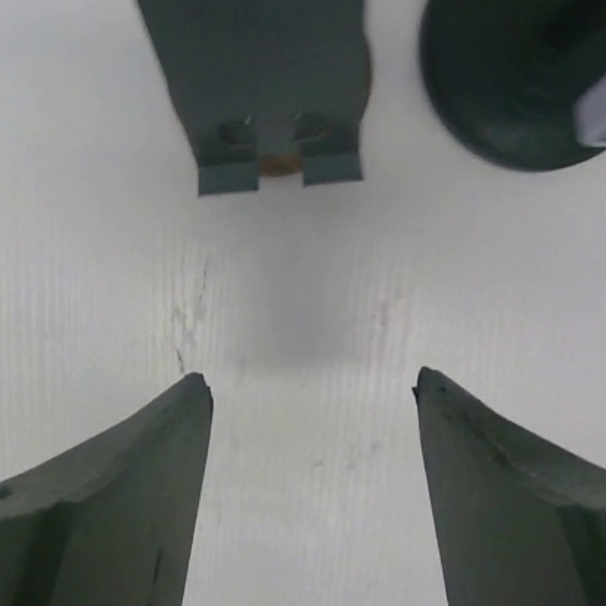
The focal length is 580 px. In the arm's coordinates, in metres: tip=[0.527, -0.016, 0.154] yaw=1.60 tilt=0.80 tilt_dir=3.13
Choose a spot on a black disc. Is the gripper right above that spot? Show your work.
Black disc: pixel (502, 90)
Going straight down, the gripper lands at: (306, 329)
Offset right in the picture: about 0.088 m
Offset up in the picture: about 0.107 m
Picture right, in the arm's axes = (cos(yaw), sin(yaw)) = (cos(1.60), sin(1.60)) = (-0.029, 1.000)
Picture up, in the arm's axes = (-sin(yaw), cos(yaw)) = (-1.000, -0.029)
Move = offset right * picture right + offset up * picture up = 0.088 * (-0.029, 1.000) + 0.107 * (-1.000, -0.029) = (-0.110, 0.085) m
New position = tip + move = (0.527, -0.016) + (-0.110, 0.085) = (0.417, 0.069) m
Length of the move = sqrt((-0.110)^2 + 0.085^2) = 0.139 m
Lined up (within 0.02 m)? 0.139 >= 0.02, so no
